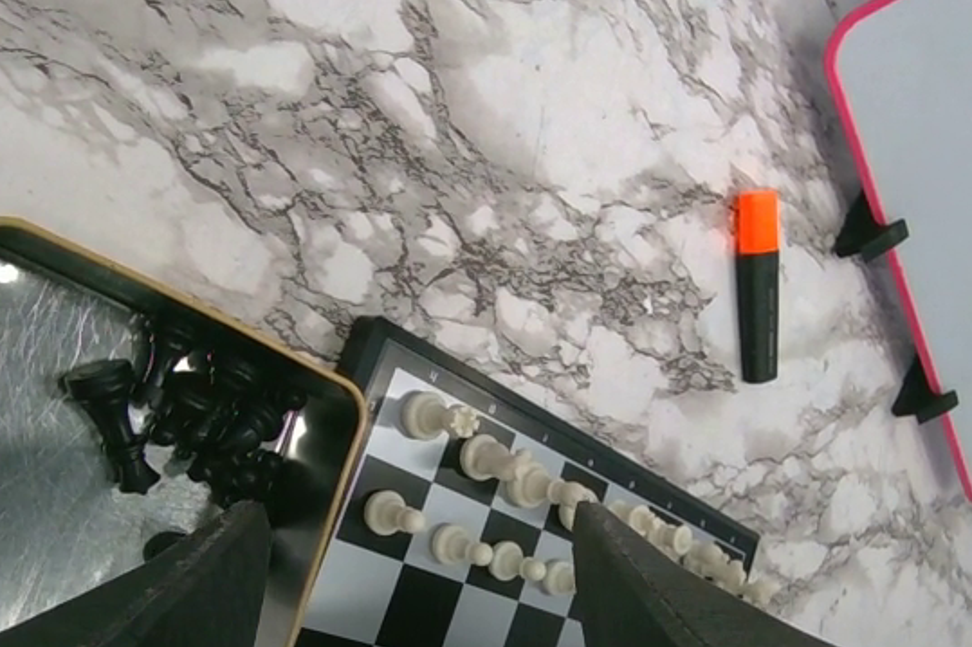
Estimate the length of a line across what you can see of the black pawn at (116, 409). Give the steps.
Physical size ≈ 4.0 cm
Edges: (90, 363), (156, 482)
Size in pixels = √((156 - 90)² + (482 - 363)²) = 136 px
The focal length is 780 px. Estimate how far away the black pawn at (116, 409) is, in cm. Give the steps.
Depth = focal length × physical size / size in pixels = 780 × 4.0 / 136 = 22.9 cm
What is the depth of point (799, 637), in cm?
8.4
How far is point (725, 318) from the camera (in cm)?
43.0
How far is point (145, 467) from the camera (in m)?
0.233
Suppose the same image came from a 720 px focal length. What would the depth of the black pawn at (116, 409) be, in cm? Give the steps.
Depth = focal length × physical size / size in pixels = 720 × 4.0 / 136 = 21.2 cm
